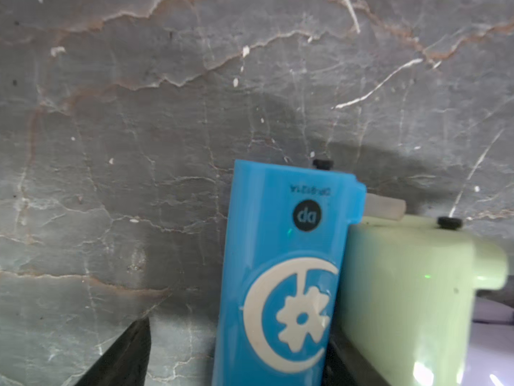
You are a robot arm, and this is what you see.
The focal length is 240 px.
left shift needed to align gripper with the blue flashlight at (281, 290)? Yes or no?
no

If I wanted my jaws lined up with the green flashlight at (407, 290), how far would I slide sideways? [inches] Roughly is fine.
Around 2 inches right.

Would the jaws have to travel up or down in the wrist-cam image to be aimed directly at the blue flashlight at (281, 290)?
That's a move up.

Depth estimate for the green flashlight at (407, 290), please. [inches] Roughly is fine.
Roughly 3 inches.

